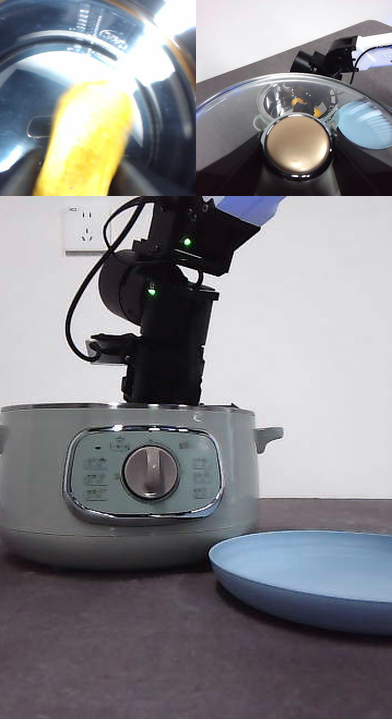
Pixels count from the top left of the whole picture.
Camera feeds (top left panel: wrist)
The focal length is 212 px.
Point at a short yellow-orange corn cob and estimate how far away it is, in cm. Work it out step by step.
Location: (84, 155)
Edge pixels: (47, 147), (117, 167)
Size in pixels = sqrt((117 - 47)^2 + (167 - 147)^2) = 73 px
Actual size: about 3.6 cm
Depth = focal length * actual size / size in pixels = 212 * 3.6 / 73 = 10.5 cm
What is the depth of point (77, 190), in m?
0.100
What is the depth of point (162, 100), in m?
0.146
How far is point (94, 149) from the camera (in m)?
0.101
